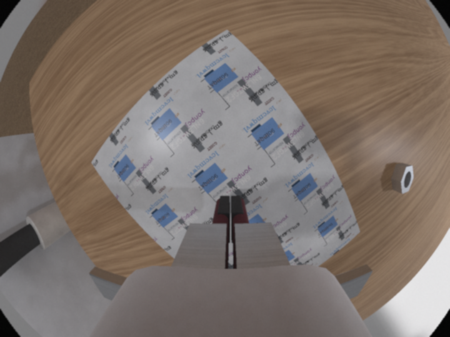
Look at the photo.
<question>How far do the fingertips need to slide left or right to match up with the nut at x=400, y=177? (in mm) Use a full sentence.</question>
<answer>The side offset from the fingertips to the nut at x=400, y=177 works out to 232 millimetres right.</answer>
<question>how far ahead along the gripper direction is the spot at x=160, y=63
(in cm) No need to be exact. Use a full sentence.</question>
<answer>Looking down the gripper's axis, the fingertips are behind the spot at x=160, y=63 by 2 centimetres.</answer>
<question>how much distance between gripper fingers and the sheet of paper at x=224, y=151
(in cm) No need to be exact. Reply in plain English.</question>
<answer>Straight-line range from the fingertips to the sheet of paper at x=224, y=151: 5 centimetres.</answer>
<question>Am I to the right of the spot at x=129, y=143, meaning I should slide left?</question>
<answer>Yes</answer>
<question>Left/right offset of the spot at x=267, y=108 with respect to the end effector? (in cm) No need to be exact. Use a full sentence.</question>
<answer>I need to move sideways to line up with the spot at x=267, y=108, and the move is 3 centimetres right.</answer>
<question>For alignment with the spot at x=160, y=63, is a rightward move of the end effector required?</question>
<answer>No</answer>
